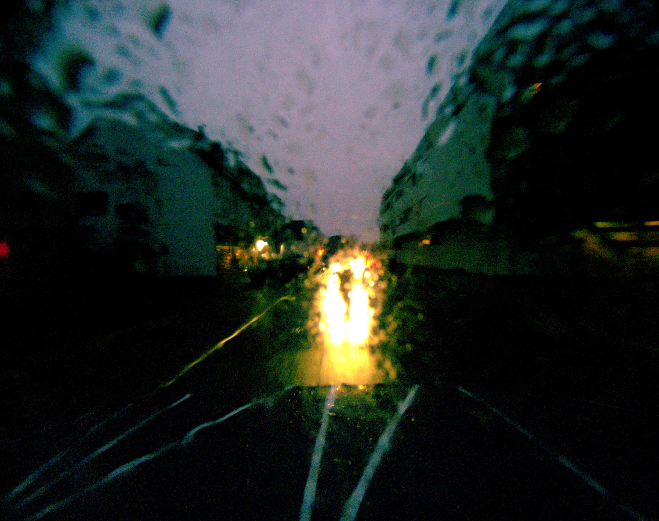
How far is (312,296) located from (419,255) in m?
15.8

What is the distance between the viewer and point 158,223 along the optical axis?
1556 cm

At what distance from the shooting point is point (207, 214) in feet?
50.7

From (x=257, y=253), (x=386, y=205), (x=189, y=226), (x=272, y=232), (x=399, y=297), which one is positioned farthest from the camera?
(x=386, y=205)

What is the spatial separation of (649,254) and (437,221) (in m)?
9.47

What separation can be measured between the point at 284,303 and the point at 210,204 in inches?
380

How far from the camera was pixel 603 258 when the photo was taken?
33.3ft

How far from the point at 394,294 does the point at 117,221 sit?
17.4 meters

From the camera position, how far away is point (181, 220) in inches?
611

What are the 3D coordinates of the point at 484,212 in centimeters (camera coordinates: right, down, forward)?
(723, -223, 1124)

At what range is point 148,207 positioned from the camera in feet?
51.0

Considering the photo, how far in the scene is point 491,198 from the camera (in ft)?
35.1

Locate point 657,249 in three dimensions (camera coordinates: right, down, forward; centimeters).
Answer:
(1363, -46, 986)

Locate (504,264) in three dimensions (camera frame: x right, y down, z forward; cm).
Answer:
(808, 19, 1108)

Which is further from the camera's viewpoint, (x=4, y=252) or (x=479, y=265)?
(x=479, y=265)

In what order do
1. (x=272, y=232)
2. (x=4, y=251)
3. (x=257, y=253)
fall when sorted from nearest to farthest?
1. (x=4, y=251)
2. (x=257, y=253)
3. (x=272, y=232)

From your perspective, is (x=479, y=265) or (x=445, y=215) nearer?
(x=479, y=265)

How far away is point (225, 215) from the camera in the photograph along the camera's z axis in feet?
57.0

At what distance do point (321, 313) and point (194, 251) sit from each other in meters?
11.7

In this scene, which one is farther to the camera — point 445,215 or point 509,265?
point 445,215

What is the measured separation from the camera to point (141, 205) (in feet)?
51.3

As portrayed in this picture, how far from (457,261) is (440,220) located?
296cm

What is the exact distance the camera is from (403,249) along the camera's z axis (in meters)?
29.9
